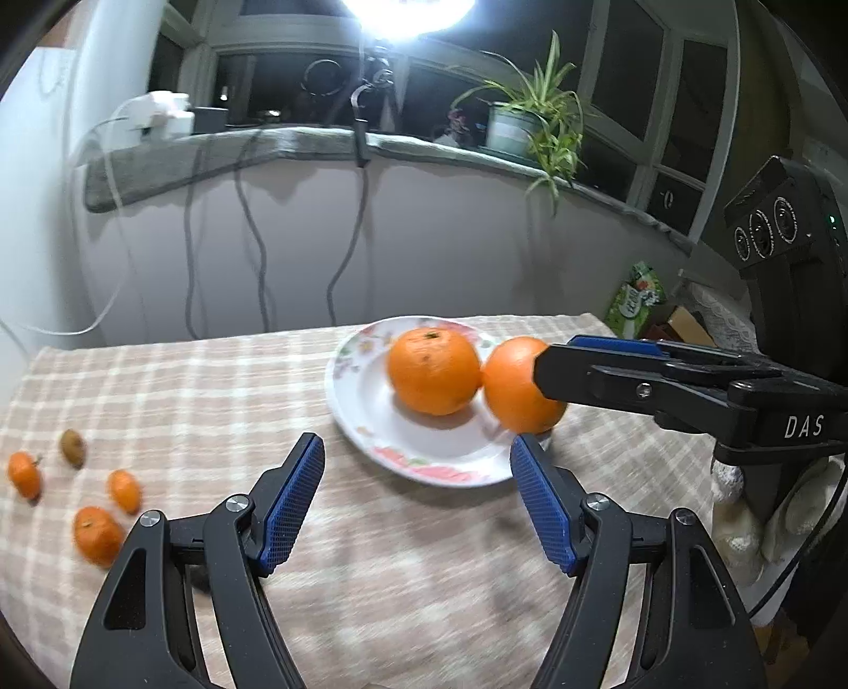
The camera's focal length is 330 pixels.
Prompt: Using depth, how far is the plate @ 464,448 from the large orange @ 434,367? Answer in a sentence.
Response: The Euclidean distance from the plate @ 464,448 to the large orange @ 434,367 measures 6.7 cm.

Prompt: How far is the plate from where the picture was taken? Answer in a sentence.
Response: The camera sees the plate at a depth of 23.3 cm.

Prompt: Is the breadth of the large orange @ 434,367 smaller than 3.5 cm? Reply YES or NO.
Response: NO

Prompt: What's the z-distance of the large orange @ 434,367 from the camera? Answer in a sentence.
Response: The depth at the large orange @ 434,367 is 21.9 cm.

